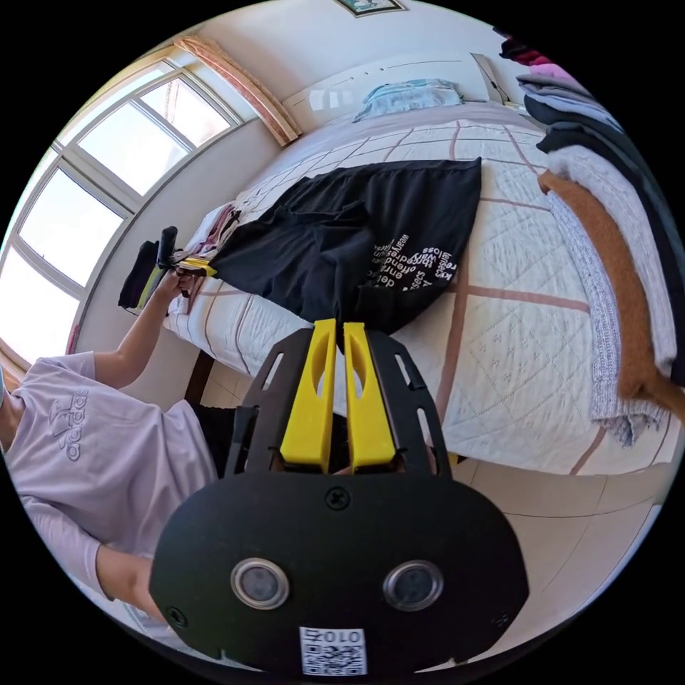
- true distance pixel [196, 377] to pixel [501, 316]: 1987 mm
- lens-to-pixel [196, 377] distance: 1483 mm
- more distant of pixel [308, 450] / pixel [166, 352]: pixel [166, 352]
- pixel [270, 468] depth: 56 mm
